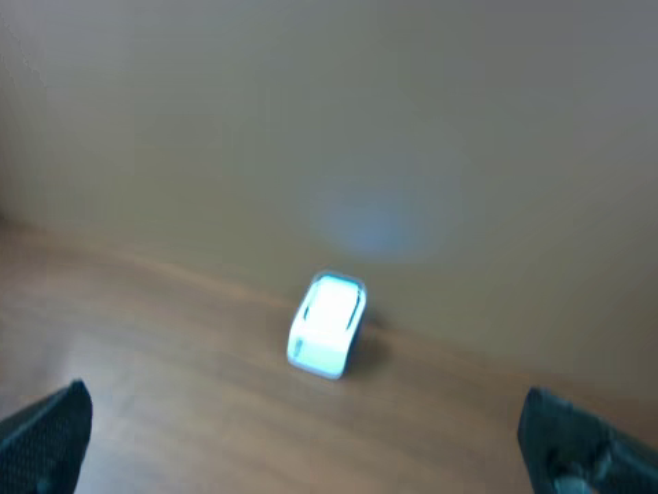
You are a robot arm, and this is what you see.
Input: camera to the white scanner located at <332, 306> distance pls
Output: 676 mm
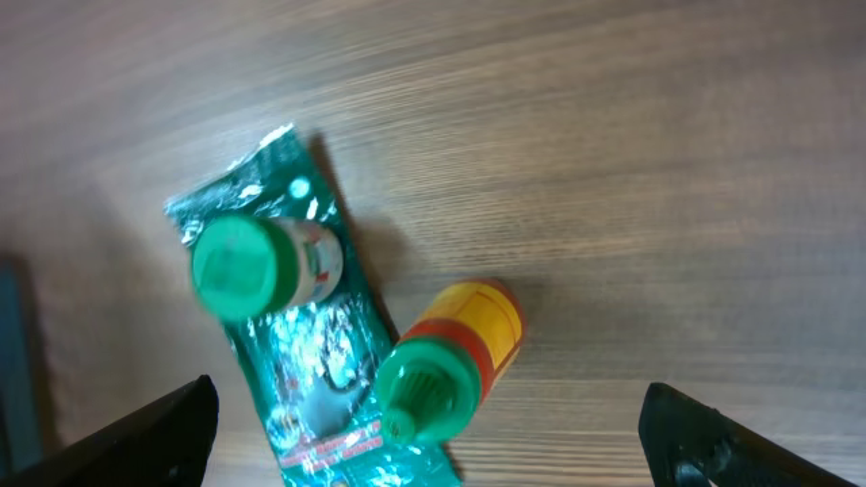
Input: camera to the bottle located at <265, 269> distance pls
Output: 257 mm
